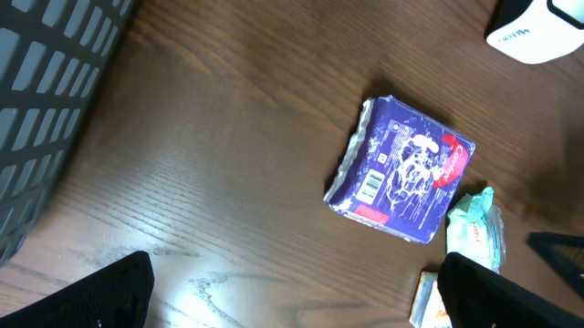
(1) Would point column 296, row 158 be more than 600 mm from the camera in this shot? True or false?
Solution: false
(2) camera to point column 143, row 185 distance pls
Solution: around 299 mm
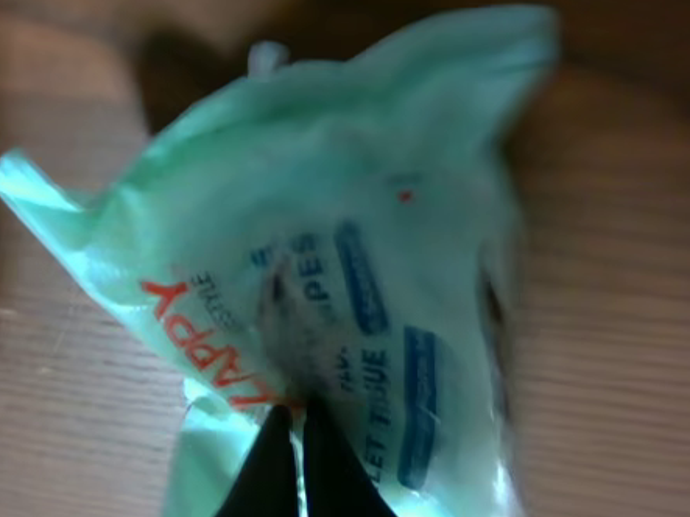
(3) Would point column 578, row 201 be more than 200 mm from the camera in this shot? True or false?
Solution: false
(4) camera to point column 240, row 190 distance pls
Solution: around 88 mm
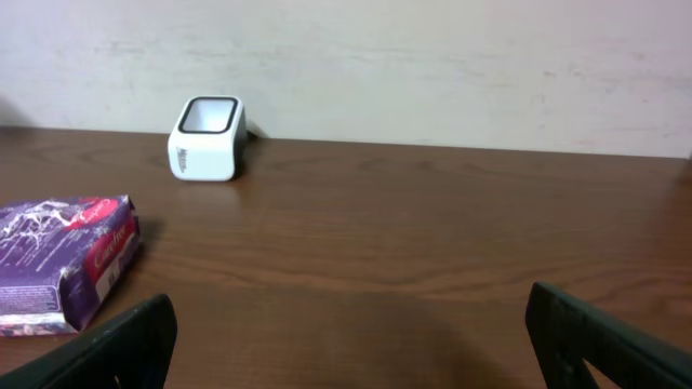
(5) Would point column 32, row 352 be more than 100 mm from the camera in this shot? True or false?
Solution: true
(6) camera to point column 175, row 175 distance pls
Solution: around 481 mm
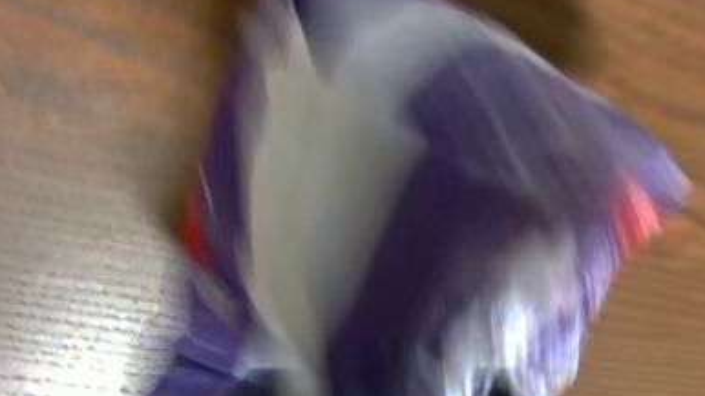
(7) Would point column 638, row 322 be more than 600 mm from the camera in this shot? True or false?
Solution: false
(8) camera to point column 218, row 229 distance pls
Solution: around 175 mm
